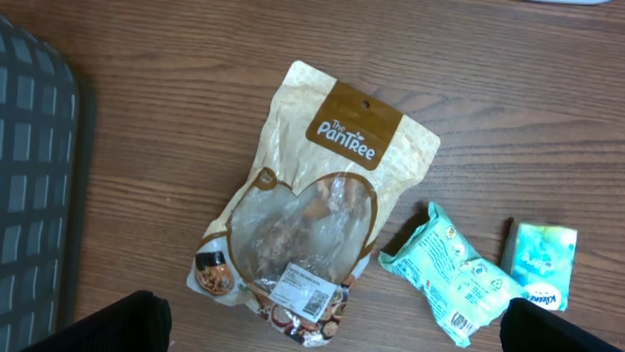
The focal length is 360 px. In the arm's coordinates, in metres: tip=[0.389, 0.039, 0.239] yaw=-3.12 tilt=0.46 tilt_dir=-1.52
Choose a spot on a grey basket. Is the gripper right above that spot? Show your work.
Grey basket: at (29, 91)
Where the gripper would land: (334, 225)
Gap right in the picture ≈ -0.216 m
Gap up in the picture ≈ 0.099 m
Picture right, in the arm's axes = (cos(yaw), sin(yaw)) = (cos(-3.12), sin(-3.12)) = (-1.000, -0.022)
Picture up, in the arm's axes = (-sin(yaw), cos(yaw)) = (0.022, -1.000)
Move = gap right * picture right + gap up * picture up = -0.216 * (-1.000, -0.022) + 0.099 * (0.022, -1.000) = (0.218, -0.094) m
Goal = tip + move = (0.389, 0.039) + (0.218, -0.094) = (0.607, -0.055) m
Length of the move = sqrt(0.218^2 + (-0.094)^2) = 0.237 m
Lined up (within 0.02 m)? 0.237 >= 0.02, so no
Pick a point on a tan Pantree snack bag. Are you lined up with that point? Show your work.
Tan Pantree snack bag: at (346, 152)
Where the gripper would land: (334, 225)
Gap right in the picture ≈ 0.009 m
Gap up in the picture ≈ 0.064 m
Picture right, in the arm's axes = (cos(yaw), sin(yaw)) = (cos(-3.12), sin(-3.12)) = (-1.000, -0.022)
Picture up, in the arm's axes = (-sin(yaw), cos(yaw)) = (0.022, -1.000)
Move = gap right * picture right + gap up * picture up = 0.009 * (-1.000, -0.022) + 0.064 * (0.022, -1.000) = (-0.008, -0.064) m
Goal = tip + move = (0.389, 0.039) + (-0.008, -0.064) = (0.381, -0.025) m
Length of the move = sqrt((-0.008)^2 + (-0.064)^2) = 0.064 m
Lined up (within 0.02 m)? 0.064 >= 0.02, so no
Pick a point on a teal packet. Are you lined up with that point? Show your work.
Teal packet: at (468, 289)
Where the gripper would land: (334, 225)
Gap right in the picture ≈ 0.118 m
Gap up in the picture ≈ -0.054 m
Picture right, in the arm's axes = (cos(yaw), sin(yaw)) = (cos(-3.12), sin(-3.12)) = (-1.000, -0.022)
Picture up, in the arm's axes = (-sin(yaw), cos(yaw)) = (0.022, -1.000)
Move = gap right * picture right + gap up * picture up = 0.118 * (-1.000, -0.022) + (-0.054) * (0.022, -1.000) = (-0.119, 0.051) m
Goal = tip + move = (0.389, 0.039) + (-0.119, 0.051) = (0.270, 0.090) m
Length of the move = sqrt((-0.119)^2 + 0.051^2) = 0.129 m
Lined up (within 0.02 m)? 0.129 >= 0.02, so no
